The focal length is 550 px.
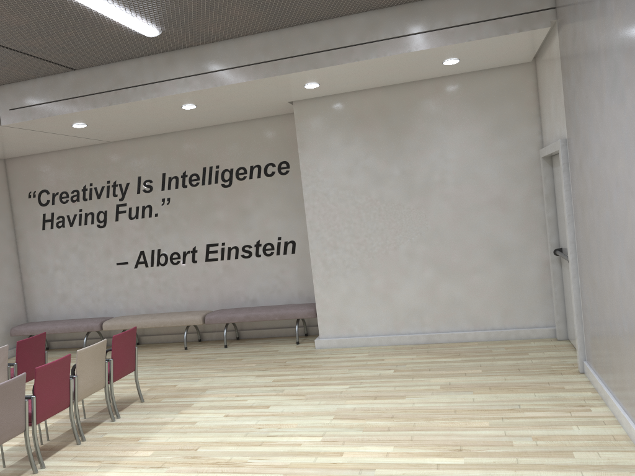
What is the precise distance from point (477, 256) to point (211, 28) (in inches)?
169

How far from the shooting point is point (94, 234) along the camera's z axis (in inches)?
379

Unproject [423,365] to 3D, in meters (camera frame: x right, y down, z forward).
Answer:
(1.25, 1.51, 6.49)

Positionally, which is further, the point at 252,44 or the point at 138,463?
the point at 252,44

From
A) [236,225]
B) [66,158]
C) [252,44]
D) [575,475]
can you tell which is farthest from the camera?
[66,158]

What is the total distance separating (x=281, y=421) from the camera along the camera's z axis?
5.27 m

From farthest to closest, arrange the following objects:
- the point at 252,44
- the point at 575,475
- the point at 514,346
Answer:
the point at 514,346
the point at 252,44
the point at 575,475

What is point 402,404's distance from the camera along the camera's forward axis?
5.35 meters

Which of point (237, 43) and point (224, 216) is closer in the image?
point (237, 43)

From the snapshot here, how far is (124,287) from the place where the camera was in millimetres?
9555

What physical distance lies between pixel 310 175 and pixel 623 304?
455cm

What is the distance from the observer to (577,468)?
3794 mm

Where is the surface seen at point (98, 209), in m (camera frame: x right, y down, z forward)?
(-3.81, -0.50, 9.56)

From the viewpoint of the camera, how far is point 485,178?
7137 mm

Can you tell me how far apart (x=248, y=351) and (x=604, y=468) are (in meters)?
5.29

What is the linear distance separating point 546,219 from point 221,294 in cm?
511

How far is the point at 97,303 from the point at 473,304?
6428 millimetres

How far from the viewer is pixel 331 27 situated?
594cm

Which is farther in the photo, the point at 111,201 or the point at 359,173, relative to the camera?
the point at 111,201

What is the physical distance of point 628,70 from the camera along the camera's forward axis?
344 cm

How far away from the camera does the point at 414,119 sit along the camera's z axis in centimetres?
730

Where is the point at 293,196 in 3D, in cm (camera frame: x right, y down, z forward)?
(-38, -67, 868)

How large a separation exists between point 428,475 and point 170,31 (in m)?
4.87
